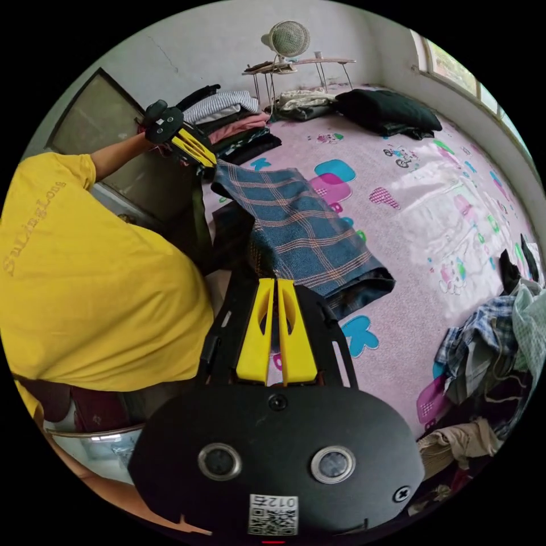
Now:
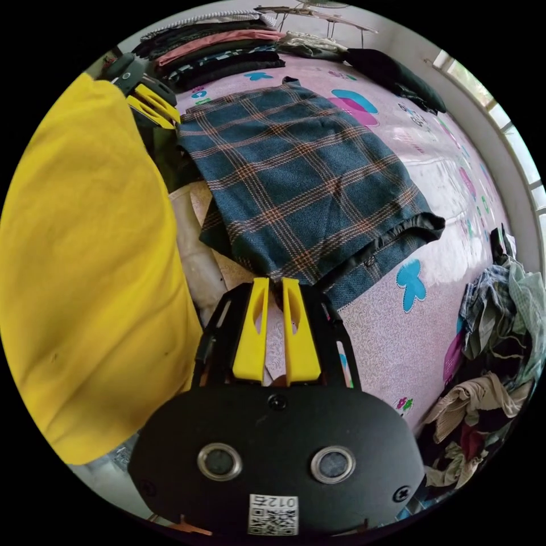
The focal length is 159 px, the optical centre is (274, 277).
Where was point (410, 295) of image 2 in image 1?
[358, 344]
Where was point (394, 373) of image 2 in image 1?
hidden
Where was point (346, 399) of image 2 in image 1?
on the gripper
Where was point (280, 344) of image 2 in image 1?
hidden
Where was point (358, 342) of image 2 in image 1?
hidden
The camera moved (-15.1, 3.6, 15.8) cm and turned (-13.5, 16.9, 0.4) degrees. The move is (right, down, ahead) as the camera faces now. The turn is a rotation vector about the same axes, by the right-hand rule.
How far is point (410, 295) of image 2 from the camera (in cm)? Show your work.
In image 1: (358, 344)
Lens distortion: too large to triangulate
Depth by eye: about 21.5 cm
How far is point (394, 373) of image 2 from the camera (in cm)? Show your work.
In image 1: hidden, so can't triangulate
Depth by eye: about 20.9 cm
